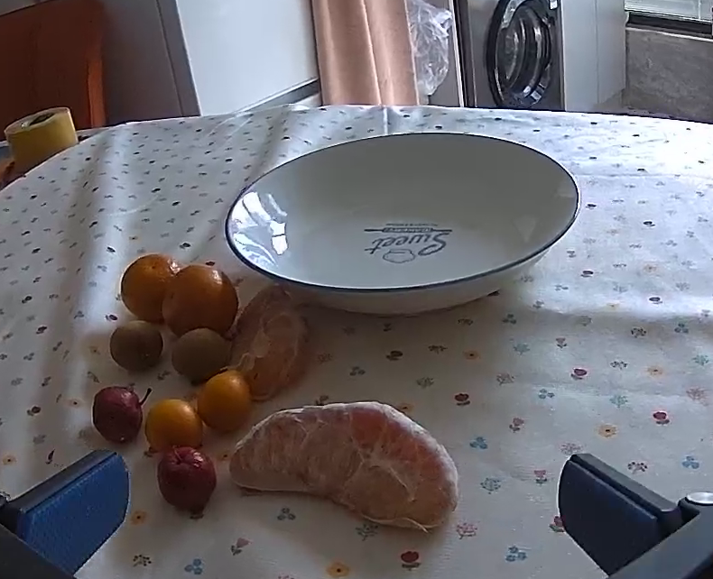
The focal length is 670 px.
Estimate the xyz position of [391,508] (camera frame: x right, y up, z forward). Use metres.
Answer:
(0.013, -0.081, 0.239)

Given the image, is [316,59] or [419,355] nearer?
[419,355]

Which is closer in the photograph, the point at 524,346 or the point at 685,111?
the point at 524,346

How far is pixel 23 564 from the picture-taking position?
0.068 metres

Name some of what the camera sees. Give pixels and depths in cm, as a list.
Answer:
- big peeled wedge (348, 464): 25.5 cm
- white bowl (402, 233): 42.6 cm

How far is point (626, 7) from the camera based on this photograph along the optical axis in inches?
103.48

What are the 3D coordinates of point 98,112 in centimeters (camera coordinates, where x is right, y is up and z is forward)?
(-48.6, 33.7, 118.0)

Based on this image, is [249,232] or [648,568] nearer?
[648,568]

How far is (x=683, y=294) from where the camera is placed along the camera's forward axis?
0.336 metres

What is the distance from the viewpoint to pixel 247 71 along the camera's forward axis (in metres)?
1.266

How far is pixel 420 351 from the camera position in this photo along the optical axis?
332 millimetres

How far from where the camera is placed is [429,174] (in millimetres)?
463

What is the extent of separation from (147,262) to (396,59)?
1222 millimetres

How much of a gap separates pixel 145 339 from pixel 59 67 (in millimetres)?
1103

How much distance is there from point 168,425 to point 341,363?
0.093 meters

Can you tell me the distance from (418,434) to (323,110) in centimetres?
47.3

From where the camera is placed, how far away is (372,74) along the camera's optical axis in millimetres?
1427

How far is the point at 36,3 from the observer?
1.291 meters
